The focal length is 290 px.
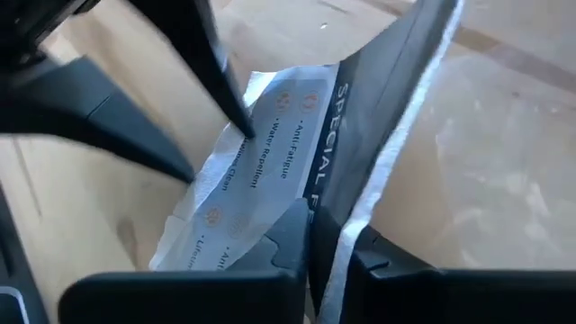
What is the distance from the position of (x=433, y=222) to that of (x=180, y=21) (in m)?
0.112

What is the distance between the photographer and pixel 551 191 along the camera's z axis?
0.319 feet

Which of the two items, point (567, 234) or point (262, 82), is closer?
point (567, 234)

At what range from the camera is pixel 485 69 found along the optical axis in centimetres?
11.8

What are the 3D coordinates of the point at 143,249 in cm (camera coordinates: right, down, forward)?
(-7.1, 4.3, 14.1)

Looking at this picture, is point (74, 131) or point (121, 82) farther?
point (121, 82)

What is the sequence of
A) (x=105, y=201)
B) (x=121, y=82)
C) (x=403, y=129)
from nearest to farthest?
(x=403, y=129)
(x=105, y=201)
(x=121, y=82)

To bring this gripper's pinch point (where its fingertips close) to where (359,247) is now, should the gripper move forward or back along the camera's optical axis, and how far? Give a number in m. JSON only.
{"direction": "back", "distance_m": 0.042}

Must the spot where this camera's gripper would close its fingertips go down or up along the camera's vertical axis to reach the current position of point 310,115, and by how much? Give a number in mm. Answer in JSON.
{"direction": "up", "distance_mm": 39}

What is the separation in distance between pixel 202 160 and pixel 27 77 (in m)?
0.073

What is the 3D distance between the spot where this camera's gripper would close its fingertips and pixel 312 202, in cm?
0.5

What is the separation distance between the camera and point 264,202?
0.127m

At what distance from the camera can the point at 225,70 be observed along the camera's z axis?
4.37 inches

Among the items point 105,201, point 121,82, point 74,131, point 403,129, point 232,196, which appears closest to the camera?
point 403,129

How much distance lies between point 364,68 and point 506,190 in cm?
6.7

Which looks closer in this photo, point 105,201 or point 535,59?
point 535,59

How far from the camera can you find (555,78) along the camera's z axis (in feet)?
0.357

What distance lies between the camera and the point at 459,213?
104mm

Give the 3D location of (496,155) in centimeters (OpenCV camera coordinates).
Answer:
(7.7, -0.3, 10.6)

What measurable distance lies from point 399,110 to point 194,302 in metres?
0.077

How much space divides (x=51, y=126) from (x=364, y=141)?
111mm

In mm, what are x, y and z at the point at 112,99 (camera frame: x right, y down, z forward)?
(-77, -28, 127)

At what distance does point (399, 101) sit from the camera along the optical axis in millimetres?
88

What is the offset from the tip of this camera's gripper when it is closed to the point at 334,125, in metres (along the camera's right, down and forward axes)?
(0.008, -0.034, 0.010)

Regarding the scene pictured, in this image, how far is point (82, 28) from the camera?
0.232 metres

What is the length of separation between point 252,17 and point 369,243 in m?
0.153

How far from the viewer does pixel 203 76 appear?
0.358ft
